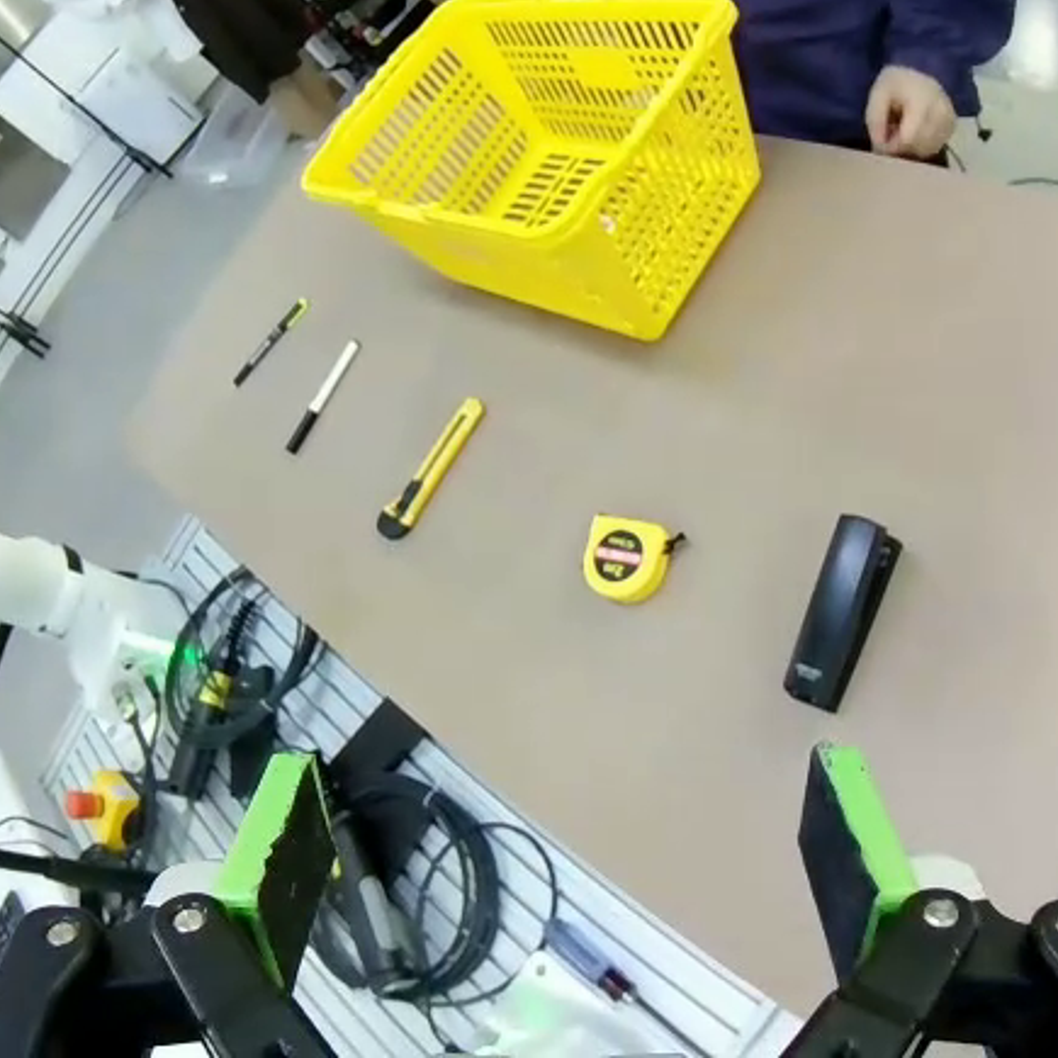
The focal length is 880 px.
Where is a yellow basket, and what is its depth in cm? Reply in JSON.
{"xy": [546, 144], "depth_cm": 88.0}
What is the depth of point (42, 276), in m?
3.816
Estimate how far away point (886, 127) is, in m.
0.707
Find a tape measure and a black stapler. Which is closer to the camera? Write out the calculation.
Tape measure: at (623, 565), depth ≈ 62.0 cm
Black stapler: at (859, 560), depth ≈ 50.2 cm
Compare the depths: 50.2 < 62.0
Answer: black stapler
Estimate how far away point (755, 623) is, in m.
0.574
